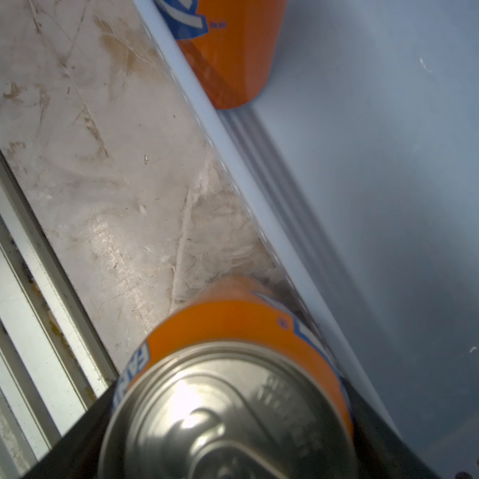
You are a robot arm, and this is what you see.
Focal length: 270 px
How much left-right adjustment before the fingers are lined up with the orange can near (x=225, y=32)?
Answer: 0.4 cm to the left
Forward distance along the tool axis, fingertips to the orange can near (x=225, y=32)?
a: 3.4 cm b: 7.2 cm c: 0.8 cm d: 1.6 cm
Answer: b: 7.2 cm
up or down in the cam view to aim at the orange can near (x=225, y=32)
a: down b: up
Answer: b: up
